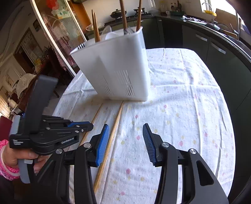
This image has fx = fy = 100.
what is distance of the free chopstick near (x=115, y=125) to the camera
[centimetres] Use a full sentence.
The distance from the camera to the free chopstick near (x=115, y=125) is 21.1 cm.
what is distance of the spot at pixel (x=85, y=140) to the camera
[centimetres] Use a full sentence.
The distance from the camera to the spot at pixel (x=85, y=140) is 21.1 cm.
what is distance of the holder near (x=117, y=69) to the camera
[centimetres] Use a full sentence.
The distance from the camera to the holder near (x=117, y=69) is 16.4 cm.
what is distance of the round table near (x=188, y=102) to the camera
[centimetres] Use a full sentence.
The distance from the camera to the round table near (x=188, y=102) is 19.2 cm.
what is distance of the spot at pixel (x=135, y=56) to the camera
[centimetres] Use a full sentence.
The distance from the camera to the spot at pixel (x=135, y=56) is 13.3 cm.
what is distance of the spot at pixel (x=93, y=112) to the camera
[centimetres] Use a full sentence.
The distance from the camera to the spot at pixel (x=93, y=112) is 25.6 cm.
